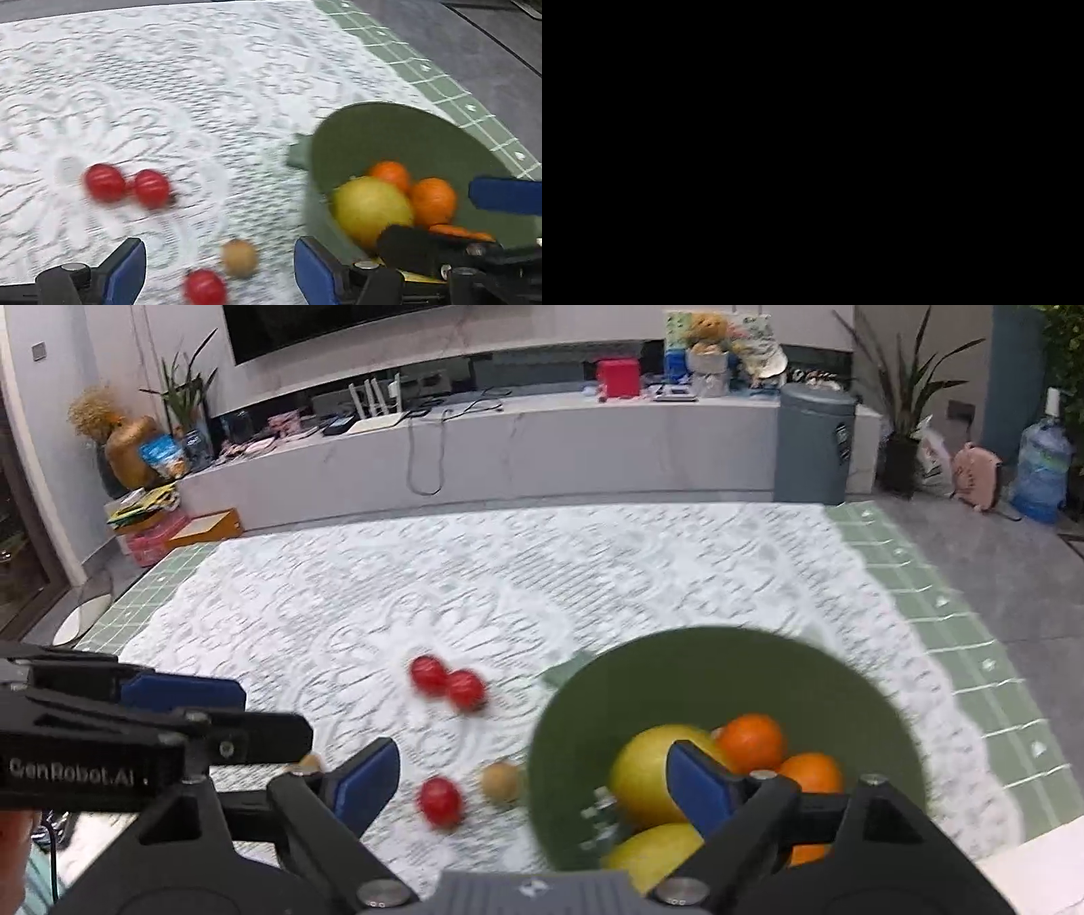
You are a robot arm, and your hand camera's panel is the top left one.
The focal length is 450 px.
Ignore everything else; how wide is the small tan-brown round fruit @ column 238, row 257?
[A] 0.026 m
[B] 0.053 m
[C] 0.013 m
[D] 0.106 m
A
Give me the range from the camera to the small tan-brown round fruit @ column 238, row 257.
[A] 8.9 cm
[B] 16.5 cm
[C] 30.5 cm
C
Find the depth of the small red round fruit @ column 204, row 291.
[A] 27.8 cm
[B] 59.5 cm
A
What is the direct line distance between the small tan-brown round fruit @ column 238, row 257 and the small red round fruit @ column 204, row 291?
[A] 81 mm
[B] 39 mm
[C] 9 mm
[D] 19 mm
B
